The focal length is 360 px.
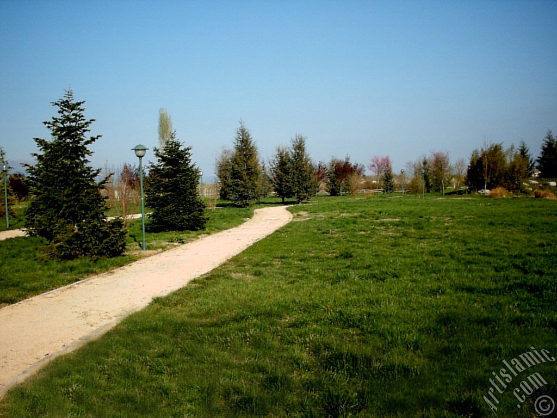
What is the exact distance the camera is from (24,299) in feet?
21.8

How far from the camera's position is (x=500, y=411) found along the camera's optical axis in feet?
9.41

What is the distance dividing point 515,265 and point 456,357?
4.56 metres

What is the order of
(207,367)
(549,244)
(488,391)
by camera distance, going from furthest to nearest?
(549,244) > (207,367) > (488,391)

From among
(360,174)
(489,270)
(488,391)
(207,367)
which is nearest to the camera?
(488,391)

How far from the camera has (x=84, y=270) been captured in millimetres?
8625

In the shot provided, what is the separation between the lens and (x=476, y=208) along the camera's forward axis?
778 inches

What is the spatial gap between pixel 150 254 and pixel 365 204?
18.7 m

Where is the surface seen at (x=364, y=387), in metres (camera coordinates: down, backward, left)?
(1.62, -3.30, -0.78)

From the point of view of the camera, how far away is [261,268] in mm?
8125

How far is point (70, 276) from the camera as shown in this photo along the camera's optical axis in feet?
26.5

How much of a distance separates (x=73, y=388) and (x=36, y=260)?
751cm

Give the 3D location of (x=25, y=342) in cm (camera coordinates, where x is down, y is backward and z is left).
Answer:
(173, -475, 329)

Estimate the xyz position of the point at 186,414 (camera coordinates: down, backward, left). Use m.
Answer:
(1.70, -3.02, 0.76)

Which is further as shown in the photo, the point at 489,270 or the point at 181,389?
the point at 489,270

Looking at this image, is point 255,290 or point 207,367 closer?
point 207,367

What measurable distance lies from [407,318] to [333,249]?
17.3ft

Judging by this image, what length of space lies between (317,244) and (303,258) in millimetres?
1926

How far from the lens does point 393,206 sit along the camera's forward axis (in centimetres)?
2366

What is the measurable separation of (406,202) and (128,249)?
20.9 m

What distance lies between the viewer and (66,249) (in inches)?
369

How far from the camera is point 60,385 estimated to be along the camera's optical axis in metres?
3.55

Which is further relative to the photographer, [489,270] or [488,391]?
[489,270]
